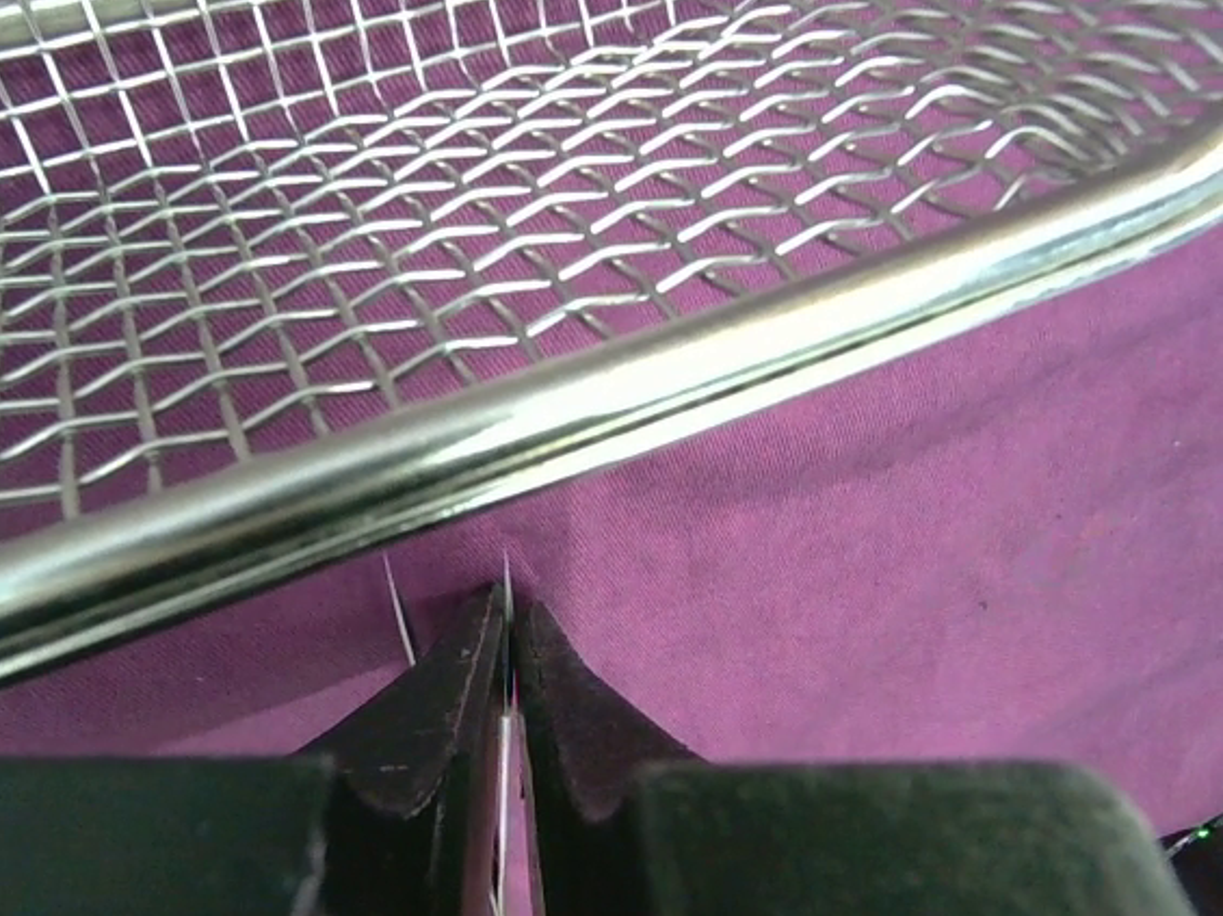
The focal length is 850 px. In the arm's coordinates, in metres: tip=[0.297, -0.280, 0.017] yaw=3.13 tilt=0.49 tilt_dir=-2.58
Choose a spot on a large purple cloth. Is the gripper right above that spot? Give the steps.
Large purple cloth: pixel (953, 555)
Where the gripper would land: (506, 609)
Error right in the image ≈ 0.111 m
Error up in the image ≈ -0.021 m, after correcting for the viewing angle (in raw pixels, the point is above the landing spot)
Image right, in the arm's axes = (cos(yaw), sin(yaw)) = (cos(3.13), sin(3.13)) = (-1.000, 0.012)
Image up, in the arm's axes = (-sin(yaw), cos(yaw)) = (-0.012, -1.000)
Move = error right × image right + error up × image up = 0.111 × (-1.000, 0.012) + (-0.021) × (-0.012, -1.000) = (-0.111, 0.022) m
Target = tip + move = (0.297, -0.280) + (-0.111, 0.022) = (0.186, -0.258) m
Length of the move = √((-0.111)² + 0.022²) = 0.113 m
Lined up (within 0.02 m)? 0.113 ≥ 0.02, so no
